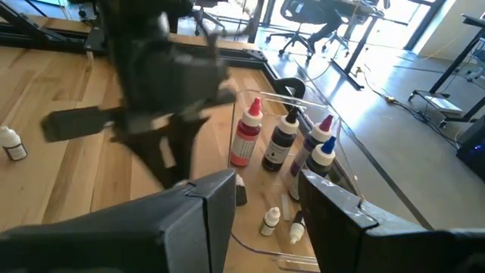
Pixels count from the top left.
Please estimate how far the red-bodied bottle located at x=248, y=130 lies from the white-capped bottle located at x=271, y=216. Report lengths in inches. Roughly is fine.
around 5 in
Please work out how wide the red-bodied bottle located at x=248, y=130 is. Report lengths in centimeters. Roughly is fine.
around 3 cm
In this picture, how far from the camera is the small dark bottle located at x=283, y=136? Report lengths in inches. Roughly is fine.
around 14 in
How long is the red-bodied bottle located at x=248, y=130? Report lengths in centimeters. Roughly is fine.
around 12 cm
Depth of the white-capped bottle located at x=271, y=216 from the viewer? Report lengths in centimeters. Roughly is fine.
around 31 cm
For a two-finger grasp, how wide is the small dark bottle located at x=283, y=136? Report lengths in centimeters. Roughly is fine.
around 3 cm
